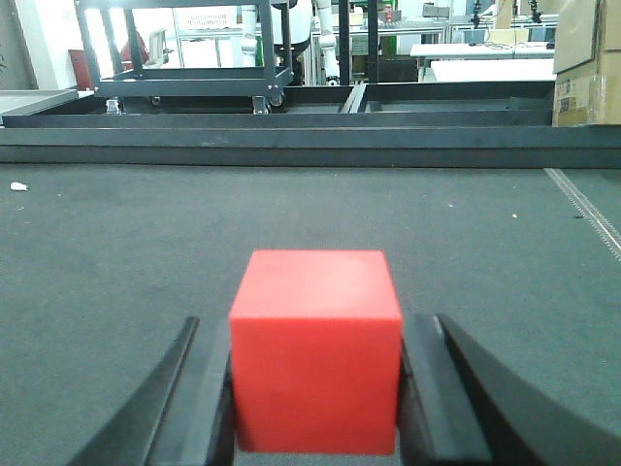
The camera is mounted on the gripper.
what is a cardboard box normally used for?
it's normally used for packing, storing or shipping things.
Which is at a greater distance from the camera, the point at (27, 238) or the point at (511, 279)?
The point at (27, 238)
How far away does the dark grey matted table at (116, 252) sit from the point where this was shot?
26.8 in
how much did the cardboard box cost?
can't tell from the photo
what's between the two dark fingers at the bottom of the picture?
it's a bright red block.
